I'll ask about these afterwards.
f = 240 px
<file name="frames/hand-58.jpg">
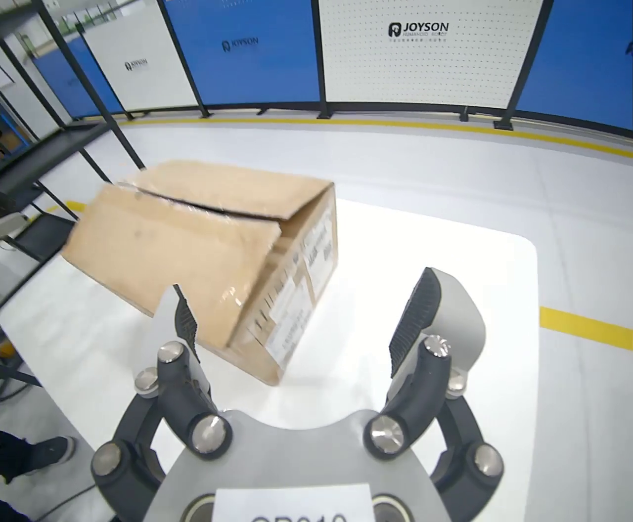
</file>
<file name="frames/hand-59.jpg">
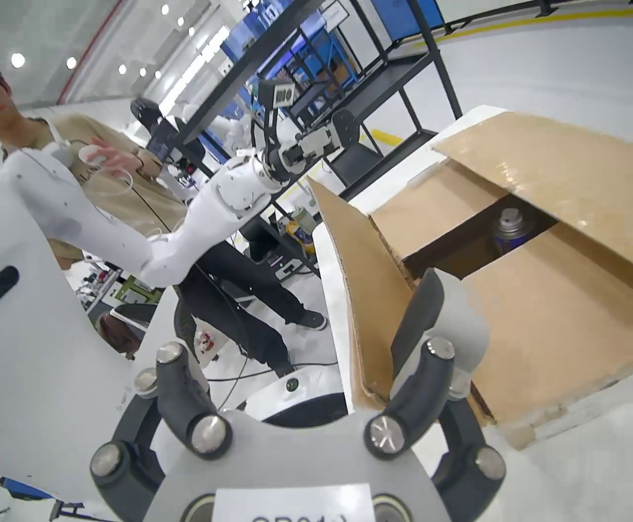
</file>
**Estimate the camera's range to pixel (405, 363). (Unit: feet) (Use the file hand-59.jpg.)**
Its depth is about 0.3 ft.

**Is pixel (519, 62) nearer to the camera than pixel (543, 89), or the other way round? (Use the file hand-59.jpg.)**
That would be pixel (543, 89).

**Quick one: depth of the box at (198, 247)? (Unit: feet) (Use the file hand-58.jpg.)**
Looks like 0.9 ft.

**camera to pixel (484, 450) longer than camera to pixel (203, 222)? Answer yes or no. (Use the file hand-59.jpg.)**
No.

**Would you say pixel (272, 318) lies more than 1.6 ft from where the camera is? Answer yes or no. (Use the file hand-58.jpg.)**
No.

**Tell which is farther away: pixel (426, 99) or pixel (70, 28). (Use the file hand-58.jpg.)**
Pixel (70, 28), by depth.

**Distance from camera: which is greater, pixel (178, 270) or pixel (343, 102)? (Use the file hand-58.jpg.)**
The farther one is pixel (343, 102).

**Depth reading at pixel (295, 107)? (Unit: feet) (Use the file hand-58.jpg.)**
Around 7.7 ft.

